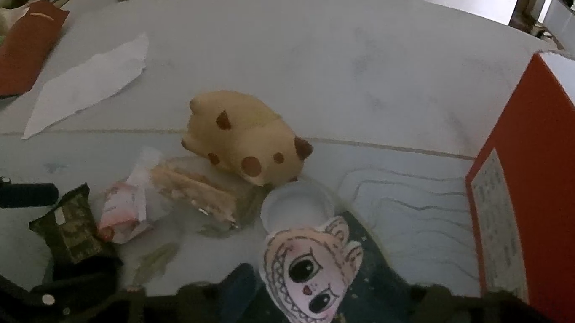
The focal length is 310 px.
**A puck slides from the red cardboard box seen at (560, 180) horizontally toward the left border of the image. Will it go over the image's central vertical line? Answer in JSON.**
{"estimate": "yes"}

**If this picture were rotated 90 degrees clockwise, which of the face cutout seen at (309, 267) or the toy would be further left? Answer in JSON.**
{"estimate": "the face cutout"}

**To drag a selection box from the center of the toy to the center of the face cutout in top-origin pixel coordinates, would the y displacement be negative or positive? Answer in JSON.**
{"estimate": "positive"}

